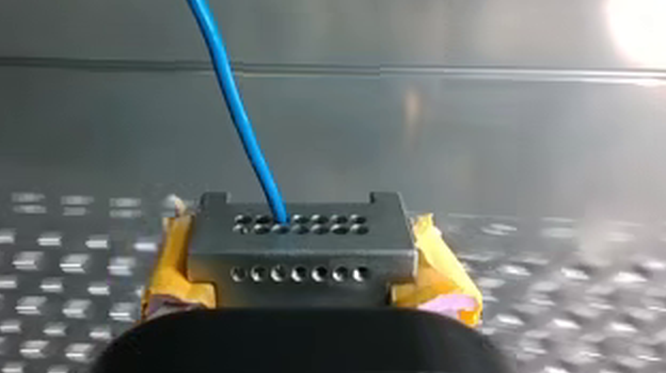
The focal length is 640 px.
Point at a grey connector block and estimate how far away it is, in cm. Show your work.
Position in the image: (327, 258)
Edges: (191, 249), (415, 249)
Size in the image = 415 - 191 = 224 px
Real size ~ 4.0 cm
Distance from the camera = focal length * real size / size in the image = 640 * 4.0 / 224 = 11.4 cm
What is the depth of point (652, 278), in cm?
22.8
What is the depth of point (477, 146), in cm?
22.5
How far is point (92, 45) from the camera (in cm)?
23.6
